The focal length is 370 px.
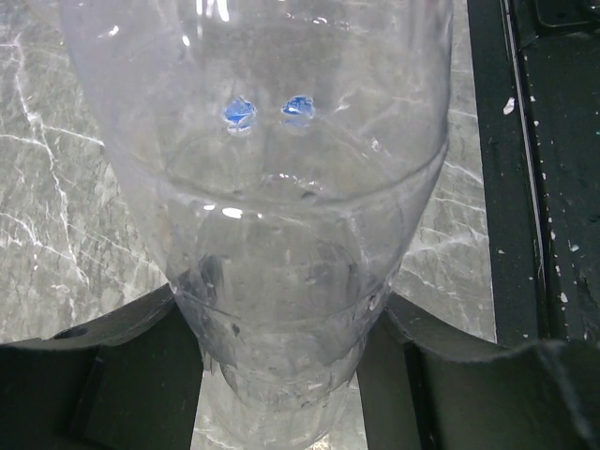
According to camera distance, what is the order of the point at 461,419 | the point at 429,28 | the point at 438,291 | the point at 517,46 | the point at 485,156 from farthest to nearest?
the point at 429,28 → the point at 517,46 → the point at 485,156 → the point at 438,291 → the point at 461,419

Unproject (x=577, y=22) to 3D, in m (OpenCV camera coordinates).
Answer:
(0.203, -0.149, 0.265)

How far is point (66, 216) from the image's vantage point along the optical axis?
326 millimetres

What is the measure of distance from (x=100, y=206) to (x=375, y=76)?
0.850 ft

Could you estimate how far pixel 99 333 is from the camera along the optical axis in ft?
0.25

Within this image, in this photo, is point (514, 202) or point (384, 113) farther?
point (384, 113)

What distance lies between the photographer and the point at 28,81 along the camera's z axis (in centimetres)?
40.8

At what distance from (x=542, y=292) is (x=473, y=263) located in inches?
1.65

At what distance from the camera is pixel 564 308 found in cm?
21.1

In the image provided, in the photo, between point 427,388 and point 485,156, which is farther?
point 485,156

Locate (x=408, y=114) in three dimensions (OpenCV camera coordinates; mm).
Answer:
(85, -88, 285)

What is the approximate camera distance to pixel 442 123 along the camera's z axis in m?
0.28

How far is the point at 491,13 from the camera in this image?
0.977ft

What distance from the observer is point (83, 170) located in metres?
0.34

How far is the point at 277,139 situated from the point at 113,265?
16.7 centimetres

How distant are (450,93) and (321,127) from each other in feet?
0.34

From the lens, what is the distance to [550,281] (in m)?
0.22
